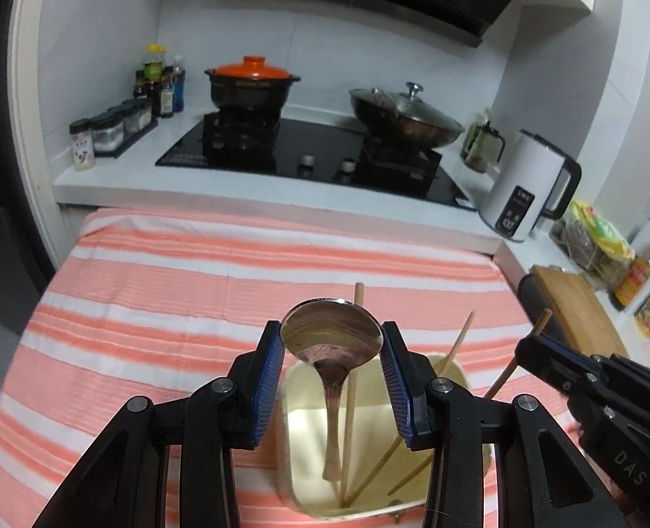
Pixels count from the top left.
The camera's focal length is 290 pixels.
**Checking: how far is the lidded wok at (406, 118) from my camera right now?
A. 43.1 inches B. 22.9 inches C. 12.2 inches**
B

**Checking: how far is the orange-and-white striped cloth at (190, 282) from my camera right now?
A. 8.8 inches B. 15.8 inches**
B

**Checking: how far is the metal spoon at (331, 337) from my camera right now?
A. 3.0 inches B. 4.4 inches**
B

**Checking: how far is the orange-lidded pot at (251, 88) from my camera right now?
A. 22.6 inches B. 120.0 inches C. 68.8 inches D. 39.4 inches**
A

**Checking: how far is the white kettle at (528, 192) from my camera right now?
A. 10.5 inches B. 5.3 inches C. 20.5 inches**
C

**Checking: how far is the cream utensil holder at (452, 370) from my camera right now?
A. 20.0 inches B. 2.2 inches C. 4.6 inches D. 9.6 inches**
D

